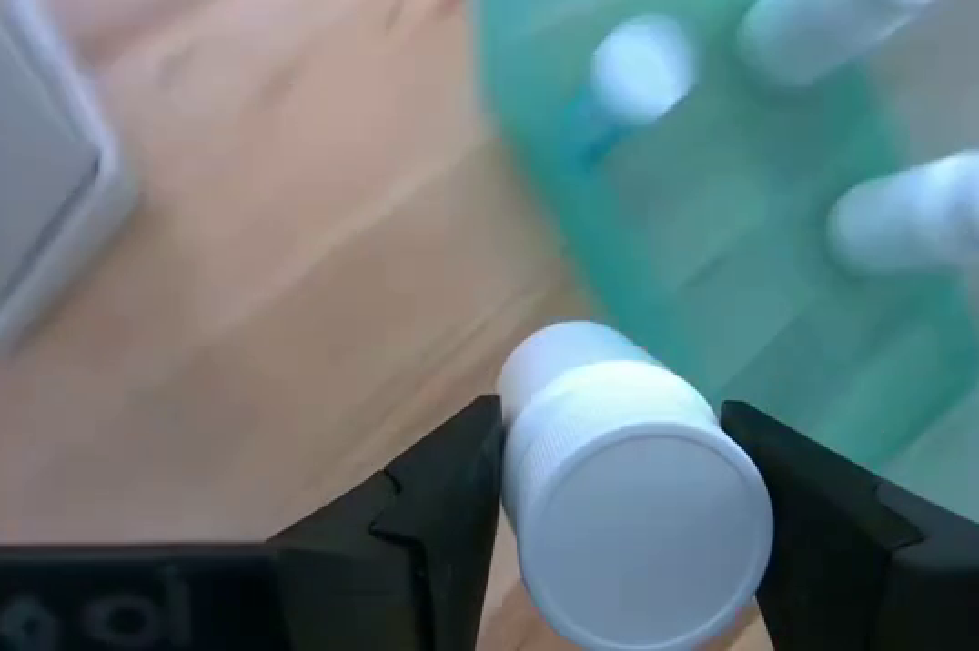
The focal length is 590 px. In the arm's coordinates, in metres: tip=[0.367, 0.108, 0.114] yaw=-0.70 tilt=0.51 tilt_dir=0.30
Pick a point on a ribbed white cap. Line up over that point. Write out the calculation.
Ribbed white cap: at (579, 424)
Where the gripper would land: (619, 430)
Error right in the image ≈ -0.016 m
Error up in the image ≈ 0.004 m
Image right, in the arm's axes = (cos(yaw), sin(yaw)) = (cos(-0.70), sin(-0.70)) = (0.765, -0.644)
Image up, in the arm's axes = (-sin(yaw), cos(yaw)) = (0.644, 0.765)
Move = error right · image right + error up · image up = -0.016 · (0.765, -0.644) + 0.004 · (0.644, 0.765) = (-0.010, 0.013) m
Goal = tip + move = (0.367, 0.108) + (-0.010, 0.013) = (0.357, 0.121) m
Distance to move = √((-0.010)² + 0.013²) = 0.016 m
Lined up to begin with (within 0.02 m)? 0.016 < 0.02, so yes
